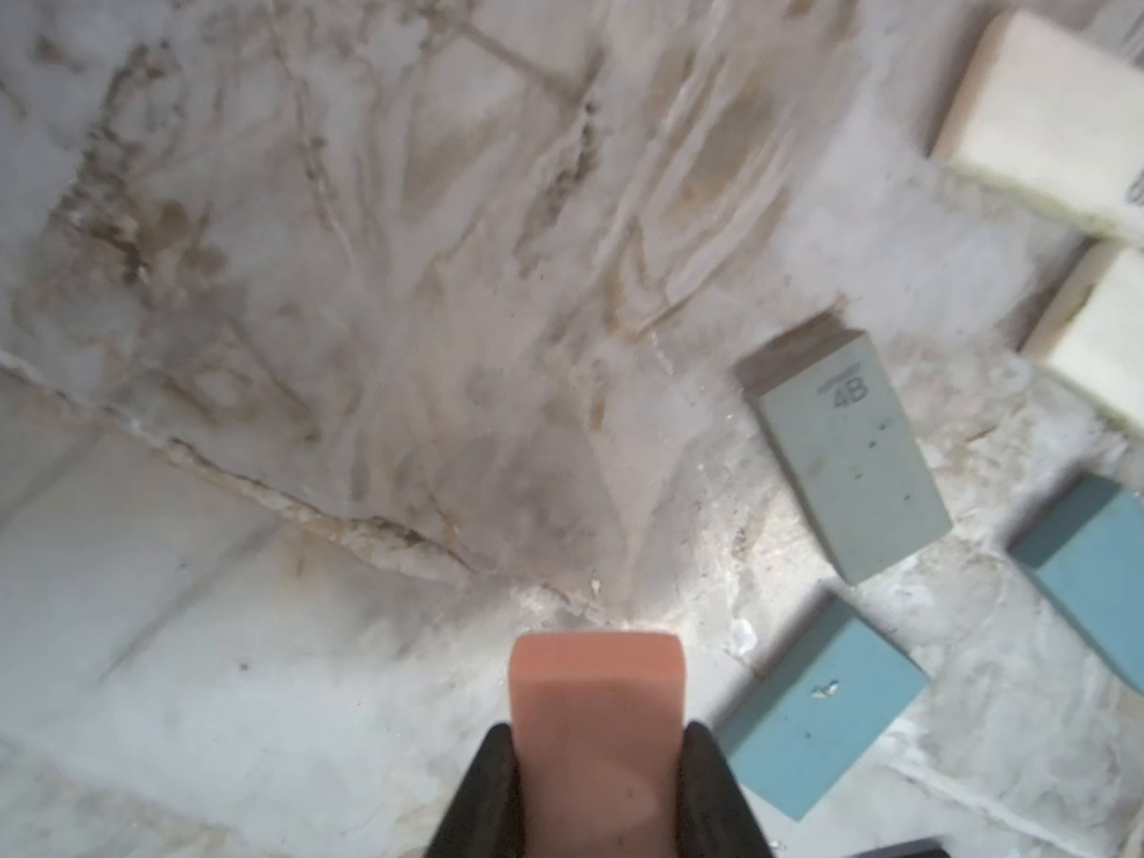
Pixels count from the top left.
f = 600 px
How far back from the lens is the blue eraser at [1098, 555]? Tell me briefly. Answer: Around 12.4 centimeters.
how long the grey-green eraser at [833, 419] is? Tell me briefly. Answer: close to 4.4 centimeters
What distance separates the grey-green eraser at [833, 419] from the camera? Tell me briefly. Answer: 11.7 centimeters, roughly.
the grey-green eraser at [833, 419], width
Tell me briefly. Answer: I'd estimate 2.5 centimeters.
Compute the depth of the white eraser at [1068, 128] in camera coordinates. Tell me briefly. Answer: Roughly 10.6 centimeters.
